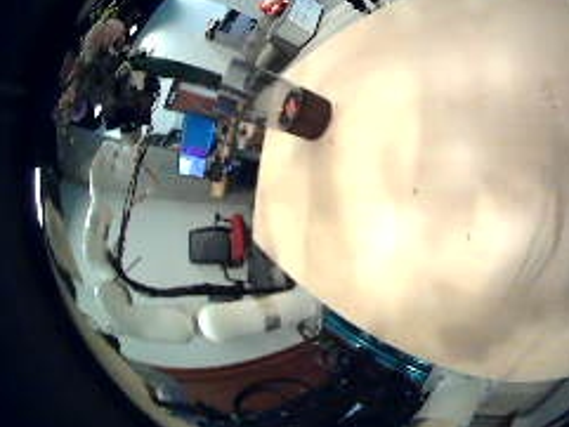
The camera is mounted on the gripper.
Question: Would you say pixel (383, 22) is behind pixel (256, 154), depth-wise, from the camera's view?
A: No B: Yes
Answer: A: No

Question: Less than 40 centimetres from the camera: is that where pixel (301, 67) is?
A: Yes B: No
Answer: B: No

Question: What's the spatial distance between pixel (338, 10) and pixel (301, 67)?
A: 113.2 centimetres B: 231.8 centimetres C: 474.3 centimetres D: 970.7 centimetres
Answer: B: 231.8 centimetres

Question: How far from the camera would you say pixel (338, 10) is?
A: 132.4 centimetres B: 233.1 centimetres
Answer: A: 132.4 centimetres

